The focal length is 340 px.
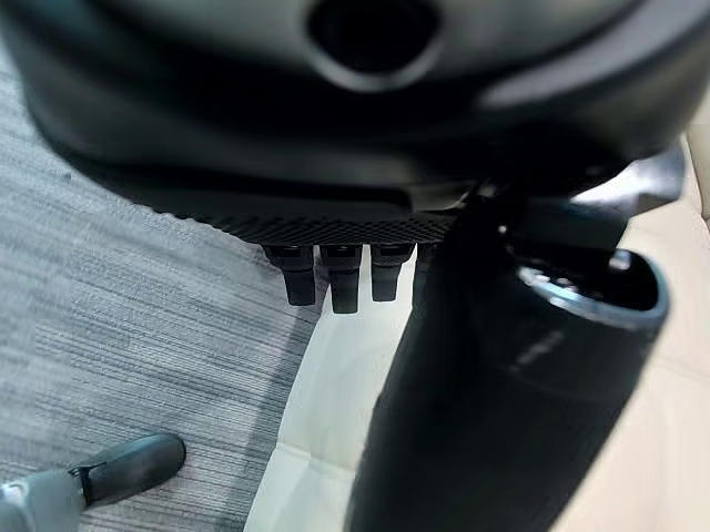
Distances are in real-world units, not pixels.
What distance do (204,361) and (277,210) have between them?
616mm

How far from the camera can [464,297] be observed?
6.6 cm

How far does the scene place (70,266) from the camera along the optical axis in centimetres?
55.6

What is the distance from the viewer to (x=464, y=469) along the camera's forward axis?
0.069 metres

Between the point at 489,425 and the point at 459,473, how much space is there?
0.013 meters

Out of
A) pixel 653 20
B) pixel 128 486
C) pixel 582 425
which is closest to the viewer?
pixel 653 20

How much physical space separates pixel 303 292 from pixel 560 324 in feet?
0.357

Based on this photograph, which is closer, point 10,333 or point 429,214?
point 429,214

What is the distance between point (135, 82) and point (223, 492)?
0.683m

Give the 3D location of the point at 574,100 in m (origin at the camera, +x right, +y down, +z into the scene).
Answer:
(0.031, -0.027, 0.051)

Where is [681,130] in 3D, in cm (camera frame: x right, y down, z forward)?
(5.6, -2.7, 6.0)

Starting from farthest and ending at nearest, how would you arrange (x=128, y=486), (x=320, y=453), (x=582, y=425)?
(x=128, y=486)
(x=320, y=453)
(x=582, y=425)

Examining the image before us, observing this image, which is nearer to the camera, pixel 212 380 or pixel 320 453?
pixel 320 453

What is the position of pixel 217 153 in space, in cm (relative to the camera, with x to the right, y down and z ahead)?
(-2.7, -2.2, 6.0)

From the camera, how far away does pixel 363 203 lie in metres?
0.070

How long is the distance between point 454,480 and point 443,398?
0.71 inches

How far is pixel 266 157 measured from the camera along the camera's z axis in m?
0.061

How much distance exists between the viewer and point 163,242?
0.618 m

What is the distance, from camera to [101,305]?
0.559 m

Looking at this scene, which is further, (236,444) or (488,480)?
(236,444)

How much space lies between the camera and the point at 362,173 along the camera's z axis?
0.063 meters

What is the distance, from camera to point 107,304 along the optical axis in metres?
0.562

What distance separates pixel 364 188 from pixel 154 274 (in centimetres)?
65.8
